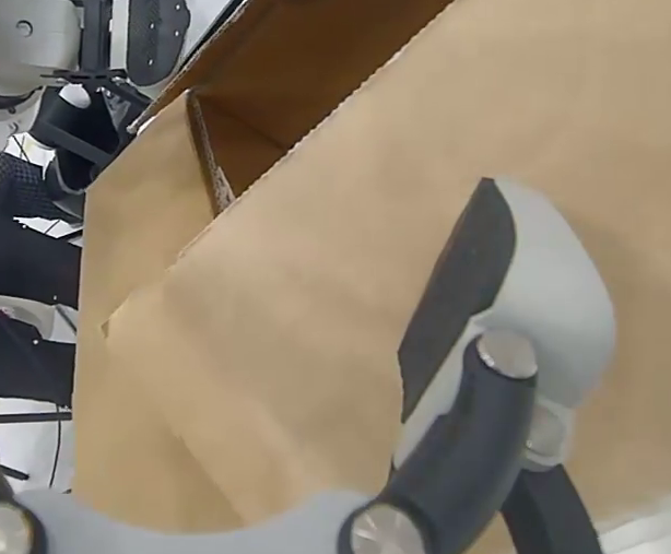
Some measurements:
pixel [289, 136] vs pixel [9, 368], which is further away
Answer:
pixel [9, 368]
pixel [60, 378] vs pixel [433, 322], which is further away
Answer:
pixel [60, 378]
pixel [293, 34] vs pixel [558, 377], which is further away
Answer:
pixel [293, 34]
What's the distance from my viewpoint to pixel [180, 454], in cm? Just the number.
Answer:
24.2
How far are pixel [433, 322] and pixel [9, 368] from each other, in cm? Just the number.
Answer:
99.9
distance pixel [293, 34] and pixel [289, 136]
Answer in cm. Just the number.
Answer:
8.9
